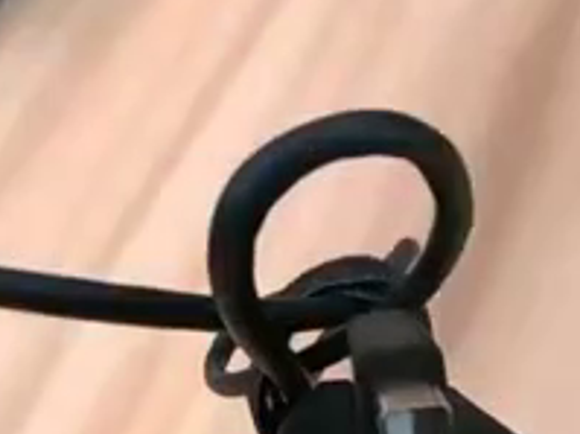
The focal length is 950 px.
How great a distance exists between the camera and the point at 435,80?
417 mm

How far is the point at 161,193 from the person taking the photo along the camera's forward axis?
411 mm

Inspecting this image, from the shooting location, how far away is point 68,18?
1.522 feet

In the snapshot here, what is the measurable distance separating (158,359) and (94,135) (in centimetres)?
11.5

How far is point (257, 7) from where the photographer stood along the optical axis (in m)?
0.450

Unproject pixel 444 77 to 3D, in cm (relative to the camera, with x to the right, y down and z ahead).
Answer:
(6.8, -6.1, 41.7)

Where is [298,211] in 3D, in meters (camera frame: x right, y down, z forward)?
(0.004, -0.002, 0.397)

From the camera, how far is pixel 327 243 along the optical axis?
388mm

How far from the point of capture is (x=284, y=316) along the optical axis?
0.122 meters

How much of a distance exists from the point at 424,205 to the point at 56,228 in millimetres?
158

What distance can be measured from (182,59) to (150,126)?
1.49 inches

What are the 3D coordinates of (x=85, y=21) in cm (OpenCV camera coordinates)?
(-9.8, -9.3, 46.2)

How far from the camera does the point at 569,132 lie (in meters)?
0.395

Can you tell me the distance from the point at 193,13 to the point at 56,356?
17.7 cm

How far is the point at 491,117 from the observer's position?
0.404 metres

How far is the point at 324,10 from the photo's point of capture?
44.4cm
